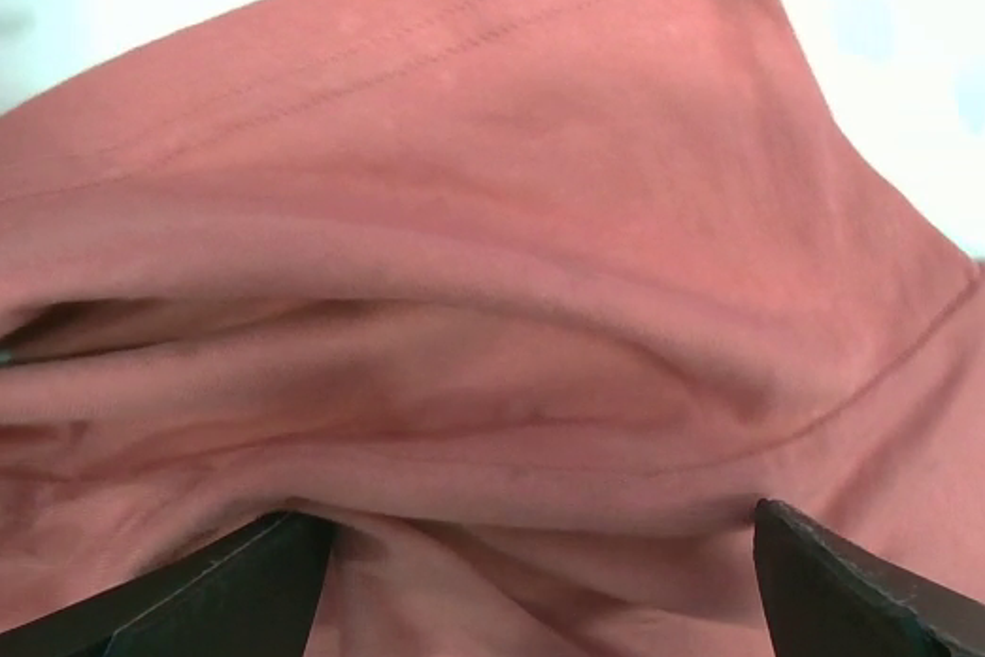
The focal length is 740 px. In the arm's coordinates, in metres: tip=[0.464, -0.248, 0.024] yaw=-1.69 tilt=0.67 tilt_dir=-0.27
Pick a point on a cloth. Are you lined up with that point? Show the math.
Cloth: at (484, 250)
Where the gripper would land, going straight down: (535, 506)
Gap right in the picture ≈ -0.009 m
Gap up in the picture ≈ 0.052 m
Picture right, in the arm's axes = (cos(yaw), sin(yaw)) = (cos(-1.69), sin(-1.69)) = (-0.119, -0.993)
Picture up, in the arm's axes = (-sin(yaw), cos(yaw)) = (0.993, -0.119)
Move = gap right * picture right + gap up * picture up = -0.009 * (-0.119, -0.993) + 0.052 * (0.993, -0.119) = (0.053, 0.003) m
Goal = tip + move = (0.464, -0.248) + (0.053, 0.003) = (0.517, -0.245) m
Length of the move = sqrt(0.053^2 + 0.003^2) = 0.053 m
Lined up (within 0.02 m)? 0.053 >= 0.02, so no
